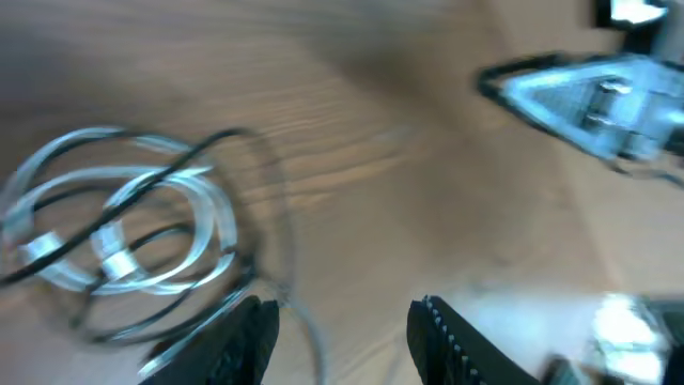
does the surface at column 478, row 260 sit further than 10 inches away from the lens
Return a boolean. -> True
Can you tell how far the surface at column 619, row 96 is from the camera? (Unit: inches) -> 8.7 inches.
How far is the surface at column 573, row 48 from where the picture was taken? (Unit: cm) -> 70.9 centimeters.
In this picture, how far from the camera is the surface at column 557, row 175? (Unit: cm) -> 76.2 centimeters.
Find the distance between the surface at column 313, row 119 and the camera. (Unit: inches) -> 15.6 inches.
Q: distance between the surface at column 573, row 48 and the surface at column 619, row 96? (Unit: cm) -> 61.7 centimeters.
